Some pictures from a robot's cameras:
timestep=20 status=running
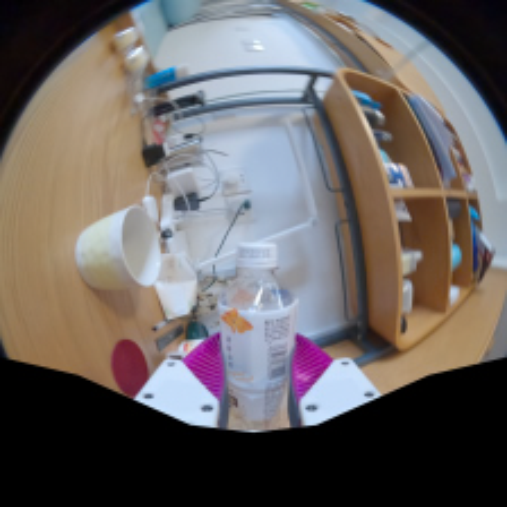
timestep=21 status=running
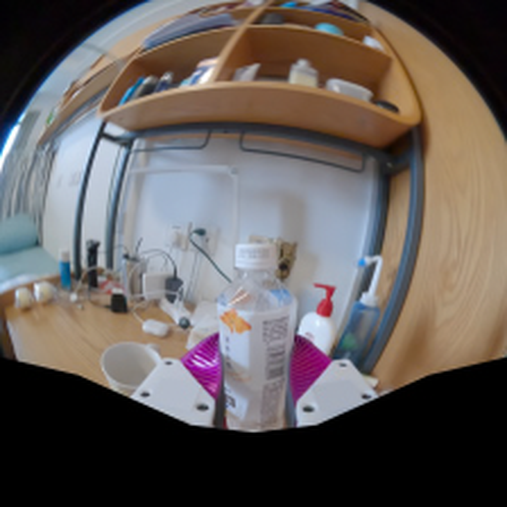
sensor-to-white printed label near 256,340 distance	9.8 cm.
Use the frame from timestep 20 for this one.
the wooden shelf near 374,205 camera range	43.4 cm.
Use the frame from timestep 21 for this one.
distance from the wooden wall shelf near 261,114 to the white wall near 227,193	26.8 cm.
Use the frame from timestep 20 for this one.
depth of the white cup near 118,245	14.4 cm.
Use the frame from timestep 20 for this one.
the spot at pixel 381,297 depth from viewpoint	47.5 cm.
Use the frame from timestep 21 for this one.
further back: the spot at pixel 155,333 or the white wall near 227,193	The white wall near 227,193.
